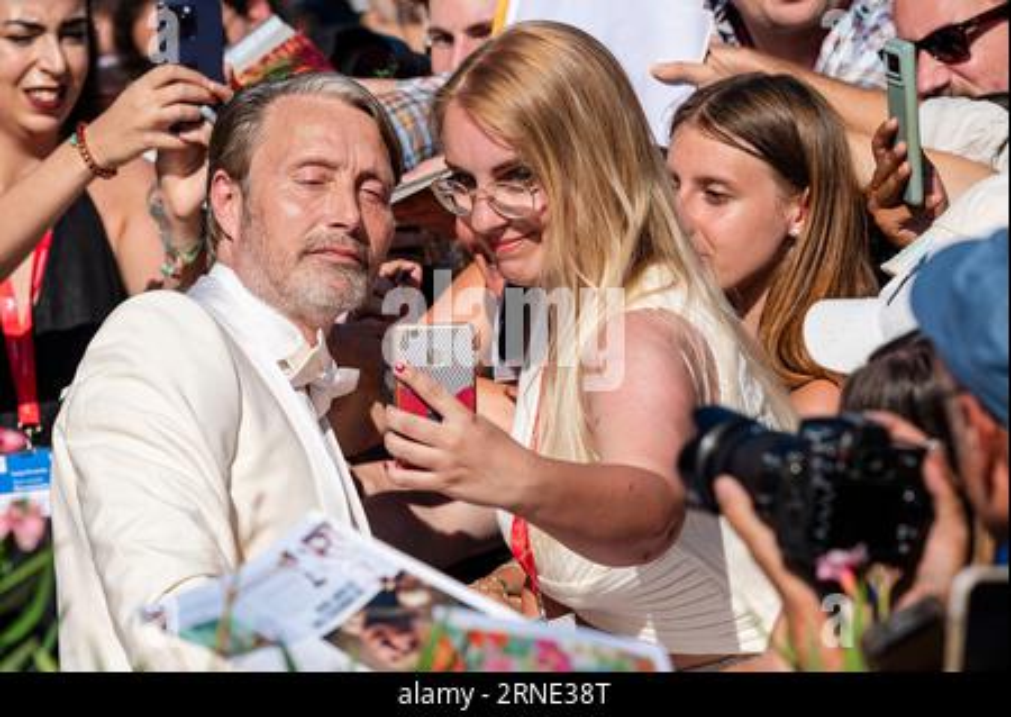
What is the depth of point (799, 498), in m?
2.639
